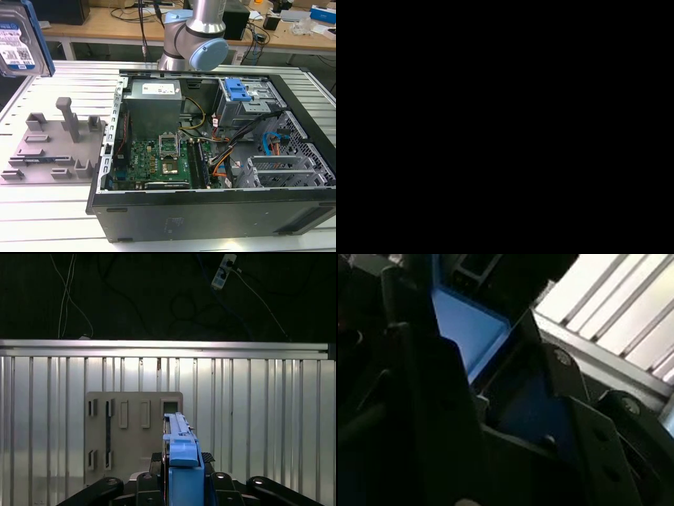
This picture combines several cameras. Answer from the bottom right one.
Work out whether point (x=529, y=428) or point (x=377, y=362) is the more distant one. point (x=529, y=428)
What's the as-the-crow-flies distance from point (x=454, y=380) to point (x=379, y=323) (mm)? 30
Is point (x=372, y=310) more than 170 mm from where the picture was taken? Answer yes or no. No
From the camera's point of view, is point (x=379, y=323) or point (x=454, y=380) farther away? point (x=379, y=323)
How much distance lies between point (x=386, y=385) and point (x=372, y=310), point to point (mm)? 27
